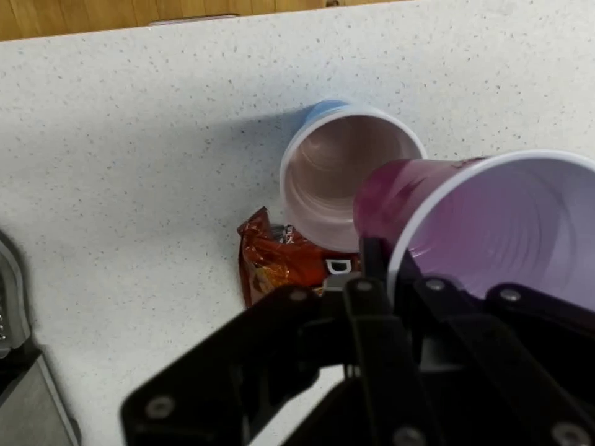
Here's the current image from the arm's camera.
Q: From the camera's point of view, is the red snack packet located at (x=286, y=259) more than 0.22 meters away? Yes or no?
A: yes
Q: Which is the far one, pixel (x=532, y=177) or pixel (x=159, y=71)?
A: pixel (x=159, y=71)
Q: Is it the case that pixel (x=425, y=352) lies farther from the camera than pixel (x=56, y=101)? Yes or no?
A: no
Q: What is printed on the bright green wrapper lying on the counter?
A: The wrapper isn't green; it's reddish-brown.
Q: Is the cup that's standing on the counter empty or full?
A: Empty
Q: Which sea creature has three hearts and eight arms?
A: The octopus has three hearts and eight arms.
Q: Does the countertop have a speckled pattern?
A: Yes, it has small specks.
